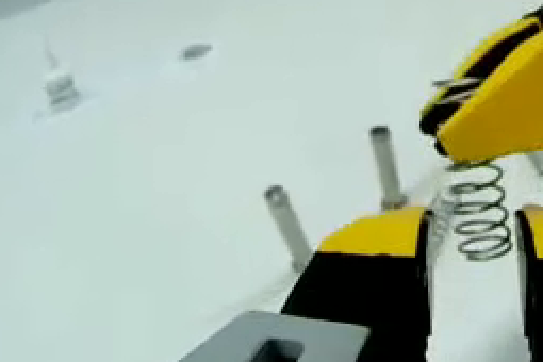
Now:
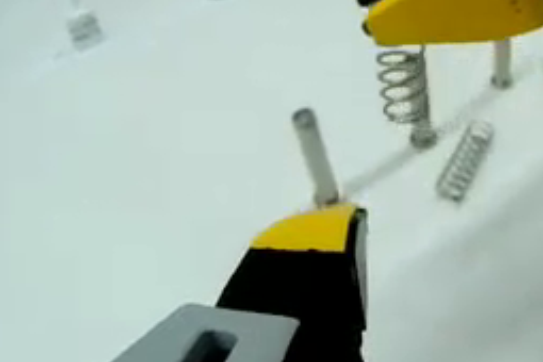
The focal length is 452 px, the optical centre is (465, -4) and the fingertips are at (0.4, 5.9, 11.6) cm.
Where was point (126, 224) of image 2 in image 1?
[114, 291]
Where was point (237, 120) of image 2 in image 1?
[215, 188]
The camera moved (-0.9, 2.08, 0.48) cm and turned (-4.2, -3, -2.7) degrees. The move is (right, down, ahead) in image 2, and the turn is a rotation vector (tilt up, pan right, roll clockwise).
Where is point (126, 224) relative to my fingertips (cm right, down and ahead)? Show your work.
Same point in image 1: (114, 291)
Lens distortion: too large to triangulate
Estimated depth: about 17.4 cm
Right of the camera: about -18.8 cm
Down from the camera: about 12.7 cm
Offset = (right, down, depth) - fingertips = (-18.8, 12.7, 17.4) - (0.4, 5.9, 11.6) = (-19.2, 6.8, 5.8) cm
Between the fingers? no
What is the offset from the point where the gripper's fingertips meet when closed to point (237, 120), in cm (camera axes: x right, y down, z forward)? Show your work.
Same point in image 1: (215, 188)
Lens distortion: too large to triangulate
Estimated depth: about 26.8 cm
Right of the camera: about -15.3 cm
Down from the camera: about 8.3 cm
Offset = (right, down, depth) - fingertips = (-15.3, 8.3, 26.8) - (0.4, 5.9, 11.6) = (-15.7, 2.4, 15.2) cm
Between the fingers? no
